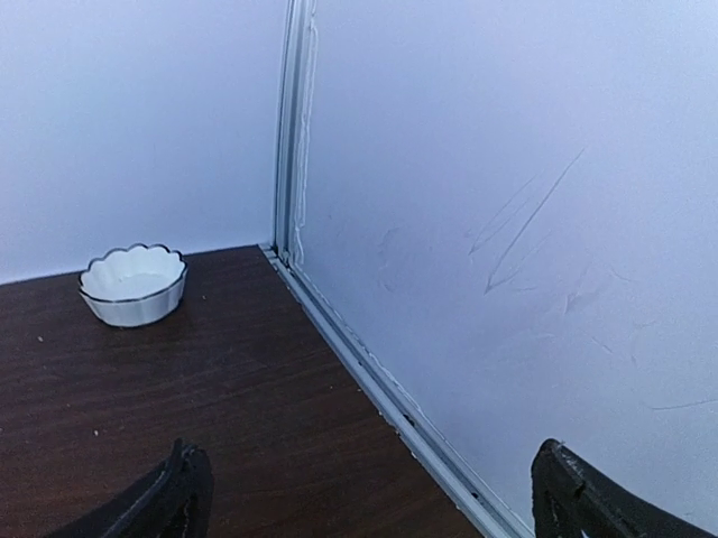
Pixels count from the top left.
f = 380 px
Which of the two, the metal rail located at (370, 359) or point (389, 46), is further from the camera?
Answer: The metal rail located at (370, 359)
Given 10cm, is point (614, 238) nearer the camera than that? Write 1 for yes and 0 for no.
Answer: 0
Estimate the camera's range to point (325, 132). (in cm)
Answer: 46.0cm
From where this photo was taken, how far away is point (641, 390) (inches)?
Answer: 7.3in
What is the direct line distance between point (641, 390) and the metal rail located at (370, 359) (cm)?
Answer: 28.1cm
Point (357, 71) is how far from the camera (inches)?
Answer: 15.3in
